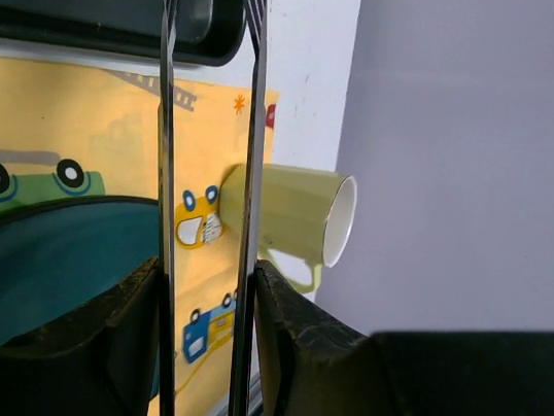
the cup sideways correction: 73 millimetres to the right
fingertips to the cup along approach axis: 138 millimetres
